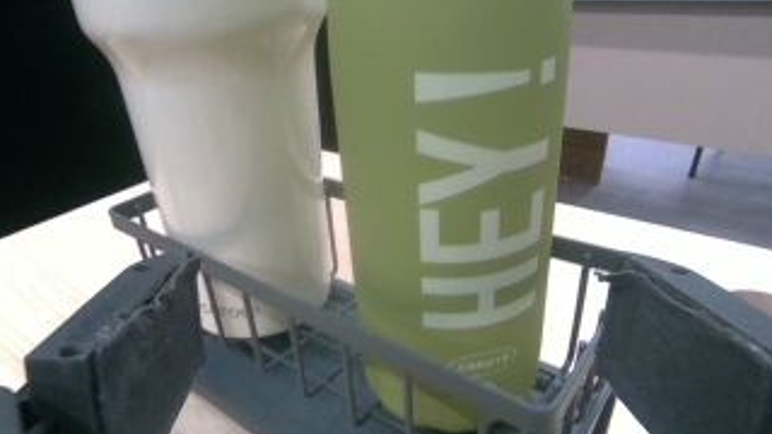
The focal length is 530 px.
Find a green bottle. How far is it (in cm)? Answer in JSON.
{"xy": [449, 25], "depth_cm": 12.6}
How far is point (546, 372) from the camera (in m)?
0.23
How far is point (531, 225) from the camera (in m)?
0.16
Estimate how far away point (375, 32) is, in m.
0.13
